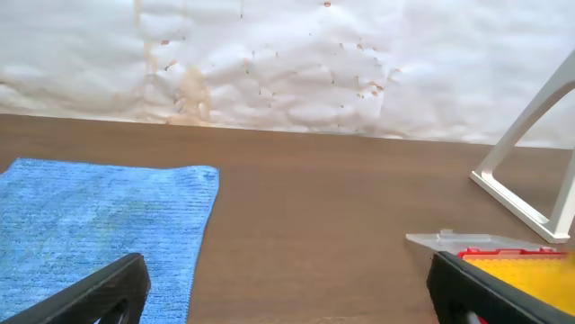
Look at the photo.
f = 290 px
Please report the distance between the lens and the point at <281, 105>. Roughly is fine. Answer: 24 inches
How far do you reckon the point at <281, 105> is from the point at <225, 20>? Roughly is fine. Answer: 7 inches
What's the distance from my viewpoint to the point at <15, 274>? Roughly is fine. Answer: 11 inches
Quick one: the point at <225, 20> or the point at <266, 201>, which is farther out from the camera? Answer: The point at <225, 20>
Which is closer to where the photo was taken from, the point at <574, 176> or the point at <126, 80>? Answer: The point at <574, 176>
